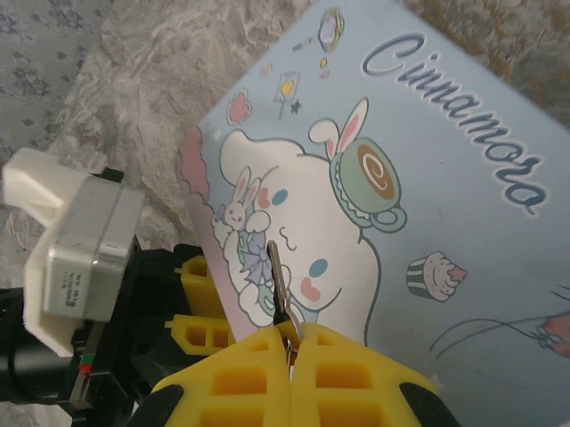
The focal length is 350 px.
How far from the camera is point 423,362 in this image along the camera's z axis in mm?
99

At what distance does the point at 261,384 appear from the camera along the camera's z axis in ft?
0.23

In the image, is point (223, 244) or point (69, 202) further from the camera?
point (223, 244)

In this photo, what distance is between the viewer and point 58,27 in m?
0.52

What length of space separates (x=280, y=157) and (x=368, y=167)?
40mm

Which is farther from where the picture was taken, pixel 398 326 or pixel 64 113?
pixel 64 113

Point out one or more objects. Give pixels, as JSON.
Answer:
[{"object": "key", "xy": [277, 277]}]

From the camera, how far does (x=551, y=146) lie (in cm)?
9.5

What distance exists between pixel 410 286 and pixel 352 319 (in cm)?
2.2

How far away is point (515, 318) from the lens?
9.0 cm

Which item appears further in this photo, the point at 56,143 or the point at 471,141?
the point at 56,143

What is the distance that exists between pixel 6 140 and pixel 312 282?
612 mm

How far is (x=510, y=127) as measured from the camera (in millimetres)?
101

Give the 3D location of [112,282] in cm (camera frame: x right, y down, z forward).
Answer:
(-6.0, 2.4, 12.0)

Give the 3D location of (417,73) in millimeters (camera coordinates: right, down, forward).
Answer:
(46, -50, 122)

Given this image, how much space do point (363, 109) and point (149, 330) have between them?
13.1cm

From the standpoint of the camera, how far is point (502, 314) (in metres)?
0.09

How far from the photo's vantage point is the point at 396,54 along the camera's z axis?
0.13 metres
